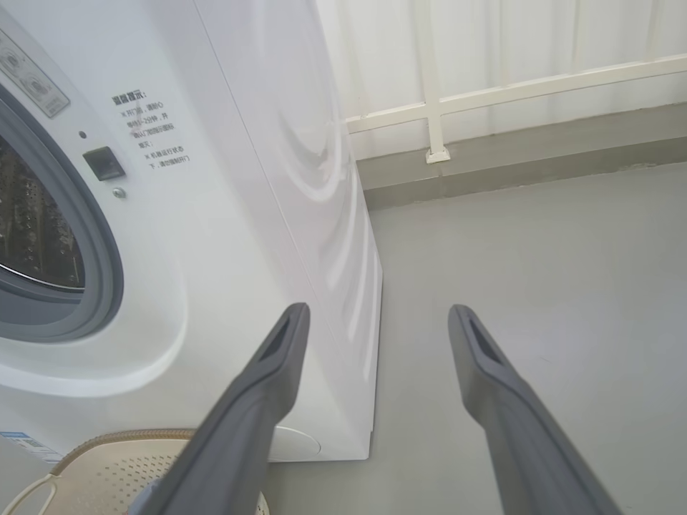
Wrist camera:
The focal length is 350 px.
farther from camera (the white railing @ (554, 79) vs the spot at pixel (647, 416)) = the white railing @ (554, 79)
the spot at pixel (108, 199)/the spot at pixel (537, 121) farther from lens = the spot at pixel (537, 121)
farther object (the spot at pixel (93, 219) | the spot at pixel (547, 242)) = the spot at pixel (547, 242)
the spot at pixel (432, 250) depth (from camera) = 807 mm
the spot at pixel (421, 129) depth = 1004 mm
the white railing @ (554, 79) → the spot at pixel (537, 121) length = 167 mm
